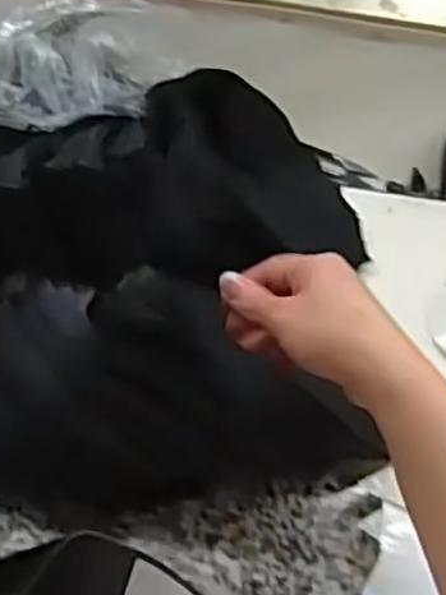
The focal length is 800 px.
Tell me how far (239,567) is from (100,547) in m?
0.086

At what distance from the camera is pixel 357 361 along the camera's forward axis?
1.444ft

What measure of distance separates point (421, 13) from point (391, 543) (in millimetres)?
500

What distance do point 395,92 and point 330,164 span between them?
8.9 cm

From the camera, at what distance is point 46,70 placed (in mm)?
658

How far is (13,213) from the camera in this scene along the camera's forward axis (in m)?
0.545

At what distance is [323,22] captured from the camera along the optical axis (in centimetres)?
75.5

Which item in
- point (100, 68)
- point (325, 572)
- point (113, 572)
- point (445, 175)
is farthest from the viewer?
point (445, 175)

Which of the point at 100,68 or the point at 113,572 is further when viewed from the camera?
the point at 100,68

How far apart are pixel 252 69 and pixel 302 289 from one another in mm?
356

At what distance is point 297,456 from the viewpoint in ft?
1.786

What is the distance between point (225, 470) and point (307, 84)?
1.327ft

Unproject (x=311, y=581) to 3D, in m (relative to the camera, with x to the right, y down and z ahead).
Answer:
(0.049, 0.166, 0.504)

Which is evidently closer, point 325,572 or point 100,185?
point 325,572

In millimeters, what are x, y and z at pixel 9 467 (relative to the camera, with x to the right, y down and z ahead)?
(-130, 103, 485)

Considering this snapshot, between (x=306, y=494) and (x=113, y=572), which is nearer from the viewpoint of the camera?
(x=113, y=572)

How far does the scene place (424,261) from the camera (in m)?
0.690

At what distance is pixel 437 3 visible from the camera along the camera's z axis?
78.5cm

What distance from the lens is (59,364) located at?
0.468 meters

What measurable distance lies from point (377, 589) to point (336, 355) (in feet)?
0.458

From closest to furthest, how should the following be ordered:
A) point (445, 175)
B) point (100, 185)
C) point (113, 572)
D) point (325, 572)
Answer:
point (113, 572) → point (325, 572) → point (100, 185) → point (445, 175)

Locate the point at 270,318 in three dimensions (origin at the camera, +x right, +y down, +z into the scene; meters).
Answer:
(0.026, 0.011, 0.481)

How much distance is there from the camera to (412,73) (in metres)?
0.774
